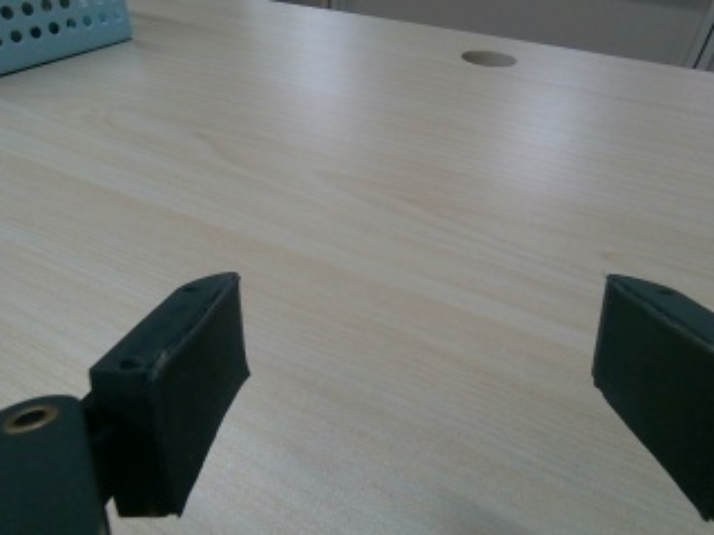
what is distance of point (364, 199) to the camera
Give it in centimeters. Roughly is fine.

24

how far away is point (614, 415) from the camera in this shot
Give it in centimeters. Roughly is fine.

14

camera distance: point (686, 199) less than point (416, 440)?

nope

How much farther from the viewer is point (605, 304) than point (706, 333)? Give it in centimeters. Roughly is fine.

2

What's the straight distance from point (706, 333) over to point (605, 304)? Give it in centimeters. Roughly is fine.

2

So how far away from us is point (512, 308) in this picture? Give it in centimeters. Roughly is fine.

18

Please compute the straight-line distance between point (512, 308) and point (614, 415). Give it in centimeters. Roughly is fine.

5

